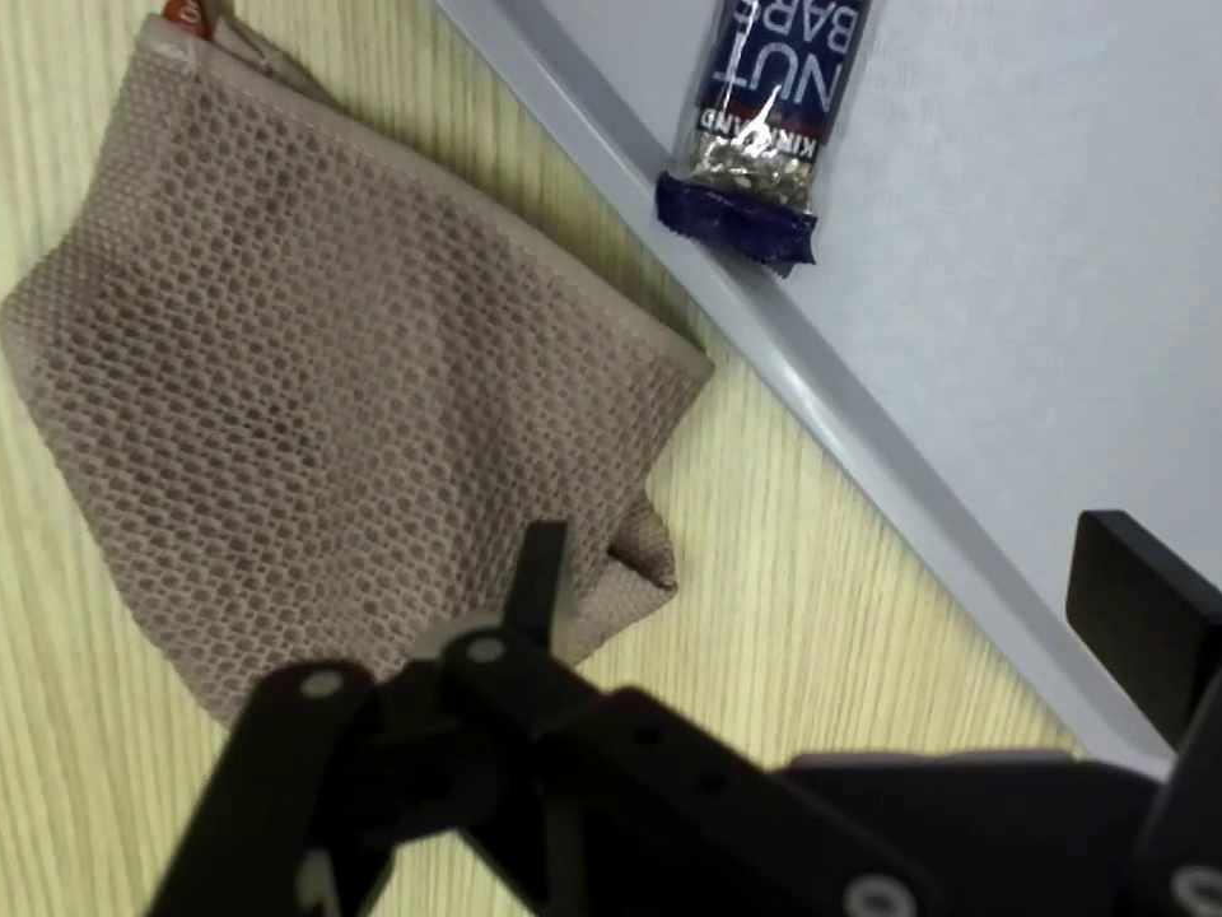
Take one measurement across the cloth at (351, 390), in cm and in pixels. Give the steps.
Actual size: about 14.6 cm
Endpoints: (166, 655), (486, 198)
Size in the image = sqrt((486 - 166)^2 + (655 - 198)^2) = 558 px
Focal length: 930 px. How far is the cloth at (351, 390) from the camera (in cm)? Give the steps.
Distance = focal length * actual size / size in the image = 930 * 14.6 / 558 = 24.3 cm
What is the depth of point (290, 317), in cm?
24.7
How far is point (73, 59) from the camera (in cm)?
24.3
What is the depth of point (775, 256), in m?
0.248
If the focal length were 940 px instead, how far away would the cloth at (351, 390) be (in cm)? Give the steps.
Distance = focal length * actual size / size in the image = 940 * 14.6 / 558 = 24.6 cm
